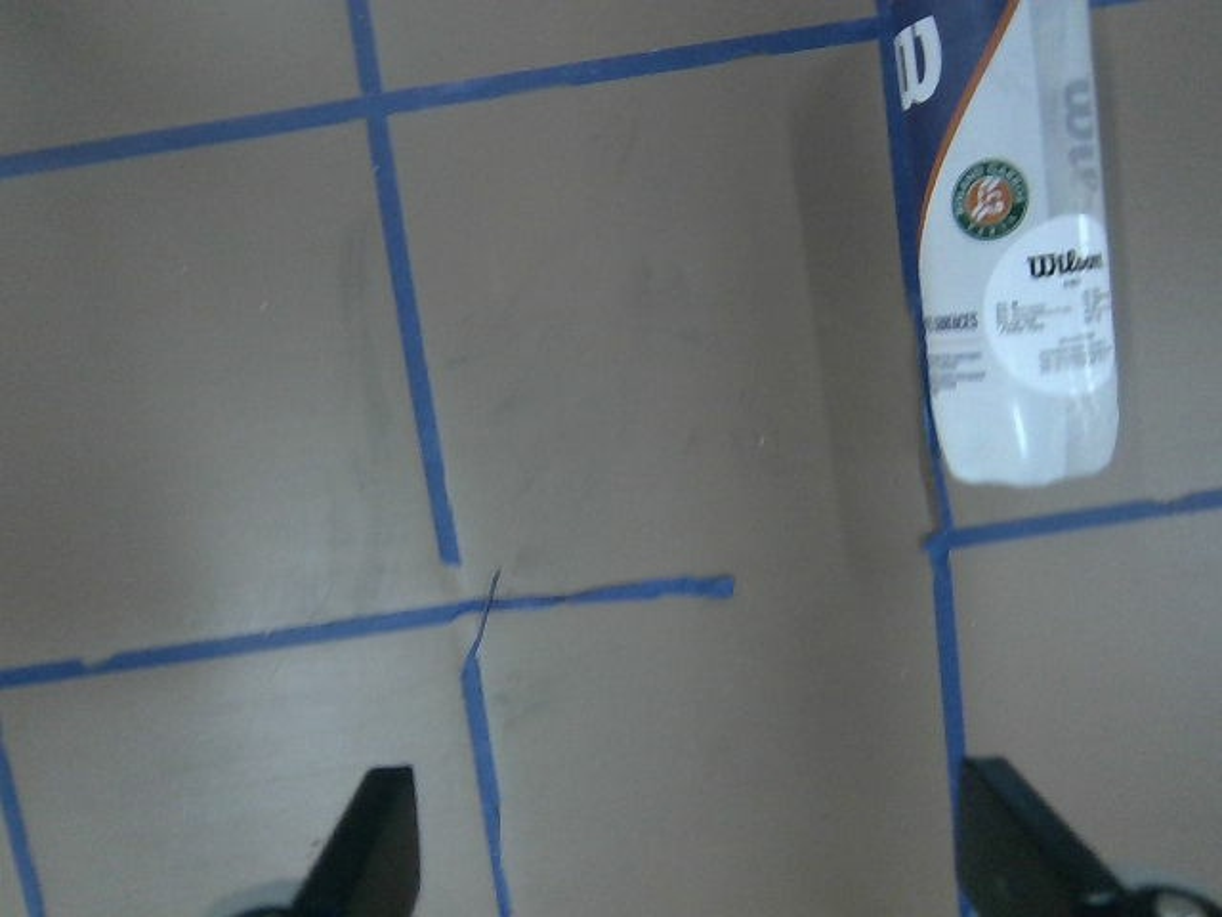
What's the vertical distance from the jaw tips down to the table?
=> The tips are 274 mm up.
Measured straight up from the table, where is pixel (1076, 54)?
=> It's 69 mm up.
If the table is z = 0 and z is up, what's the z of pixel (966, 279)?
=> Its height is 56 mm.
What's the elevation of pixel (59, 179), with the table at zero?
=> It's 0 mm up.
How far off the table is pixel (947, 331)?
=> It's 47 mm up.
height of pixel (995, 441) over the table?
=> Its height is 57 mm.
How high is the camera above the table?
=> It's 424 mm up.
